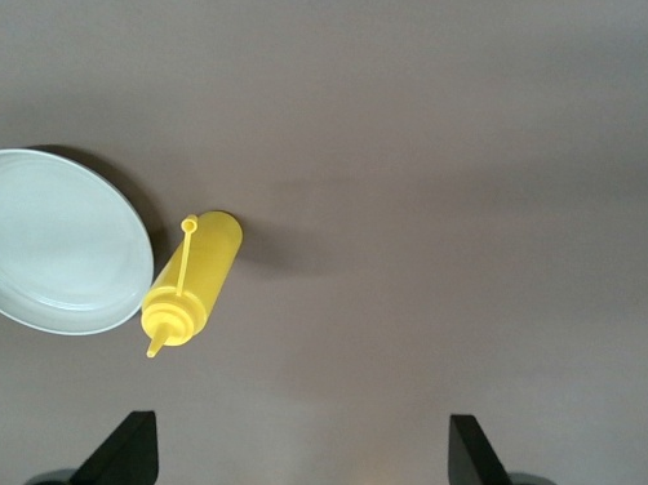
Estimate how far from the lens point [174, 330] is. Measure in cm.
about 35 centimetres

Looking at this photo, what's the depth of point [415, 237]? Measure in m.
about 0.48 metres

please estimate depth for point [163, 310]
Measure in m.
about 0.35 metres

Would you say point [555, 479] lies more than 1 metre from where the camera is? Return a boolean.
false

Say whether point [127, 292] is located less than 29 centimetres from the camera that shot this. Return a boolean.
false

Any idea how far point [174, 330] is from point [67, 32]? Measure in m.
about 0.26 metres

